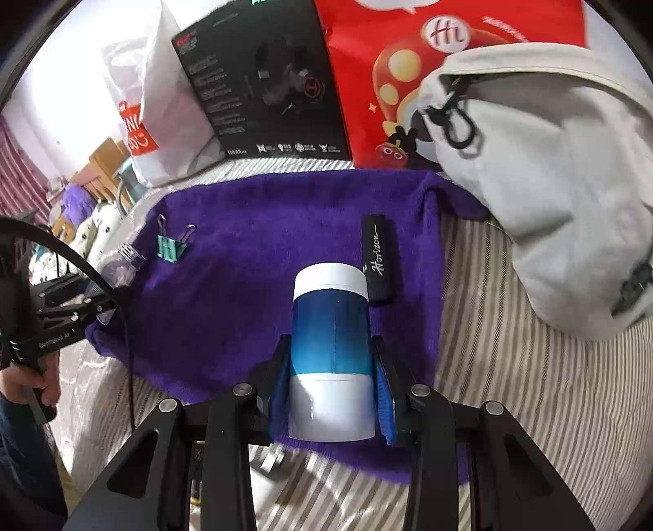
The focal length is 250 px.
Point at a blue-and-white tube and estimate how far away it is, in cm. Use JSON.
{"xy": [332, 339], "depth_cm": 9.2}
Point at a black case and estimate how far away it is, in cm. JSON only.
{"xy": [378, 262], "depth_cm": 17.9}
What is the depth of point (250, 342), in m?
0.18
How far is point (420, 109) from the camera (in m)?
0.17
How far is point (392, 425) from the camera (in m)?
0.07
